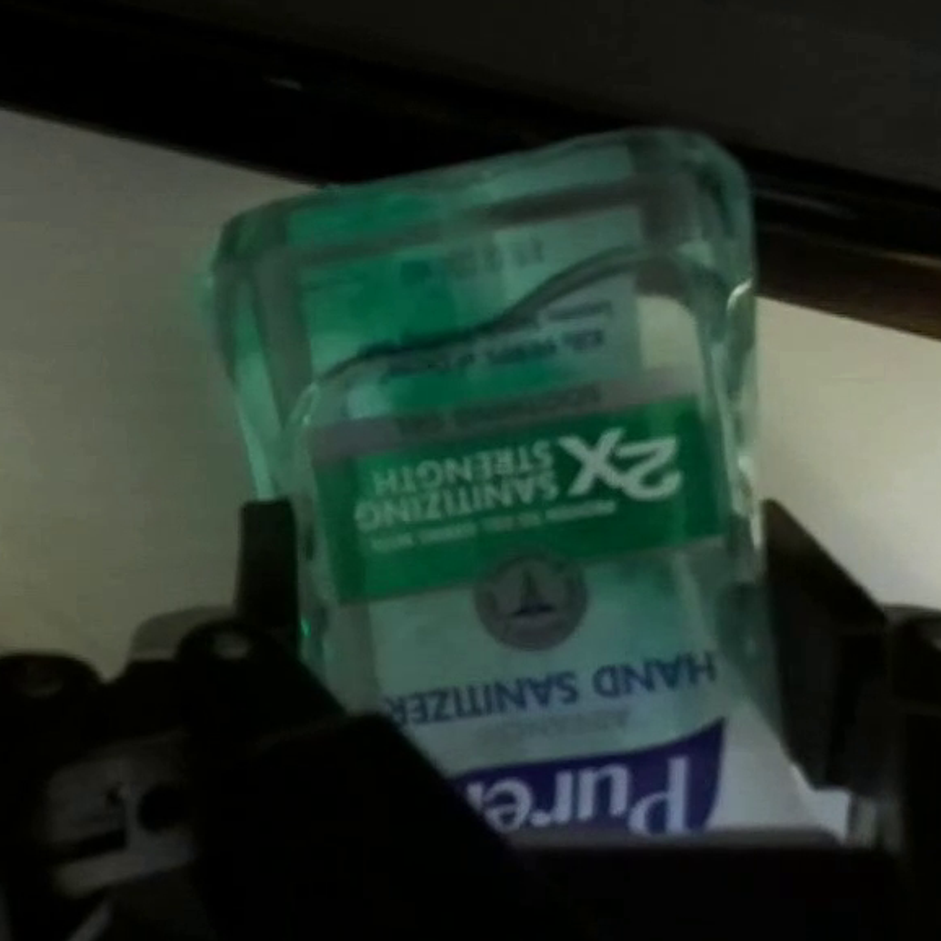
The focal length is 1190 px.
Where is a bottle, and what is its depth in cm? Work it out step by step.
Location: (484, 316)
Opposite edges: (294, 510), (750, 474)
Span in pixels = √((750 - 294)² + (510 - 474)²) = 457 px
Physical span ≈ 5.7 cm
Distance from the camera = focal length × physical span / span in pixels = 1190 × 5.7 / 457 = 14.8 cm
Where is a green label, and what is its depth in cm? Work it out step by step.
Location: (578, 487)
Opposite edges: (326, 534), (717, 465)
Span in pixels = √((717 - 326)² + (534 - 465)²) = 397 px
Physical span ≈ 4.8 cm
Distance from the camera = focal length × physical span / span in pixels = 1190 × 4.8 / 397 = 14.4 cm
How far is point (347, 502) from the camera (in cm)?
14.8
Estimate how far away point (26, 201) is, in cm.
19.2
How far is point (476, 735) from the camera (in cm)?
14.8
